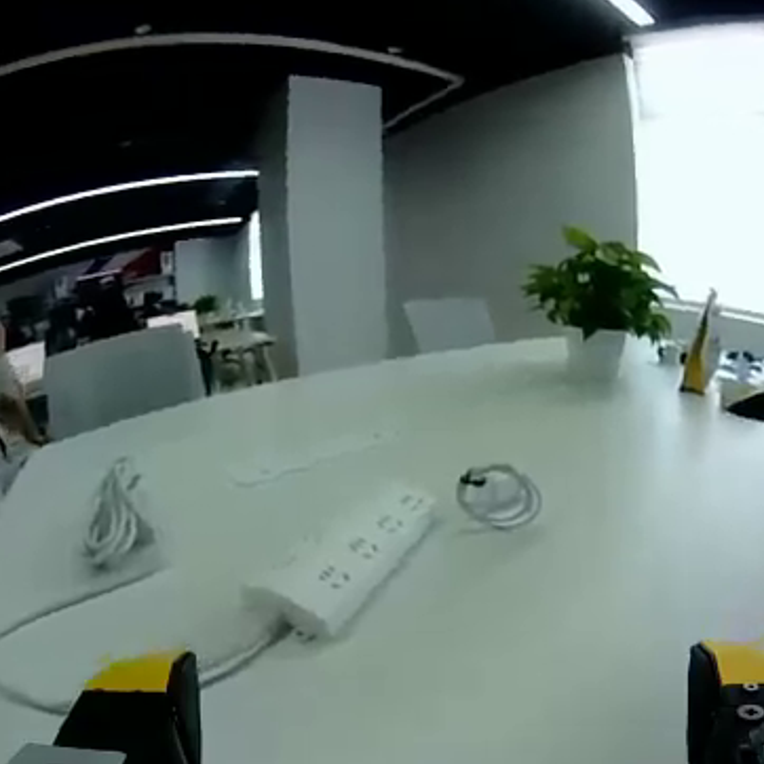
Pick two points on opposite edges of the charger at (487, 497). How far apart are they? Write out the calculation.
Physical size ≈ 9.5 cm
Opposite edges: (456, 497), (541, 497)
Size in the image = 541 − 456 = 85 px
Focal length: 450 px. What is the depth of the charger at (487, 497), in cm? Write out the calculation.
Depth = focal length × physical size / size in the image = 450 × 9.5 / 85 = 50.3 cm
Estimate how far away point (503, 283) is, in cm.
296.7
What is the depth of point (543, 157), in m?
2.373
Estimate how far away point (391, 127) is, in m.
3.356
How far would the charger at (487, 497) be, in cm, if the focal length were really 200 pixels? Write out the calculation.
Depth = focal length × physical size / size in the image = 200 × 9.5 / 85 = 22.4 cm
